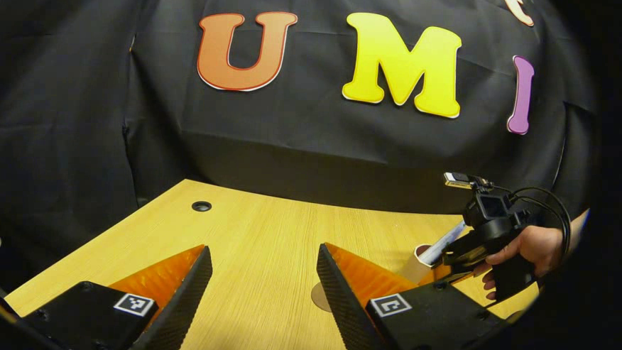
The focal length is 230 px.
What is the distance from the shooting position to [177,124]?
55.8 centimetres

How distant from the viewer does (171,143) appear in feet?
1.92

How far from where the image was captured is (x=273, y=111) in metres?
0.58

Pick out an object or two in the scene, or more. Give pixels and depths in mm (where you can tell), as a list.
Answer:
- coaster (320, 297)
- cup (417, 263): 317 mm

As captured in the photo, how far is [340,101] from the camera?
57.2 centimetres

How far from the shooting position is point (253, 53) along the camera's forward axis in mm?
542

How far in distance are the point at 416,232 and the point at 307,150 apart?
39.9 cm

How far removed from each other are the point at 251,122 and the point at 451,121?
58.9 centimetres

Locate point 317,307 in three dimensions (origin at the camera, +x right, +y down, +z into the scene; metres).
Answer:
(0.020, 0.236, 0.299)

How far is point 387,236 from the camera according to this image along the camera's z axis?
1.730 ft

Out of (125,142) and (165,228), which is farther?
(125,142)

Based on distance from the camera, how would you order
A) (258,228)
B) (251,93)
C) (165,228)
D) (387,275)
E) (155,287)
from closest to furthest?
(155,287) → (387,275) → (165,228) → (258,228) → (251,93)

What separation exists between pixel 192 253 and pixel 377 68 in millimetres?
625

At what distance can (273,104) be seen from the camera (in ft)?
1.88

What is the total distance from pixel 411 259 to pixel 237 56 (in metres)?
0.70

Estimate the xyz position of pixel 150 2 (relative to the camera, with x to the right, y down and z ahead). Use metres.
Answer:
(-0.505, -0.651, 0.378)

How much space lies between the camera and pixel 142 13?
385 mm

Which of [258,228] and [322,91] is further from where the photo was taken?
[322,91]
